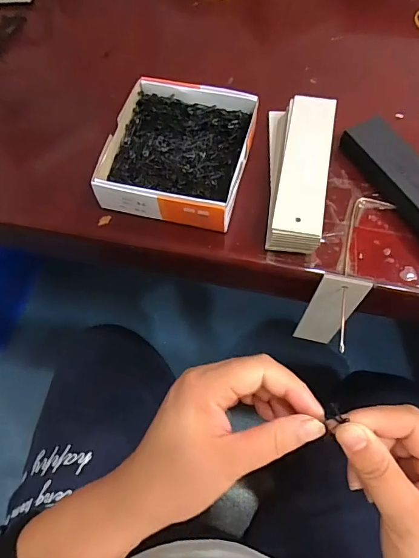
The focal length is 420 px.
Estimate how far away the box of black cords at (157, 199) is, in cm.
31.9
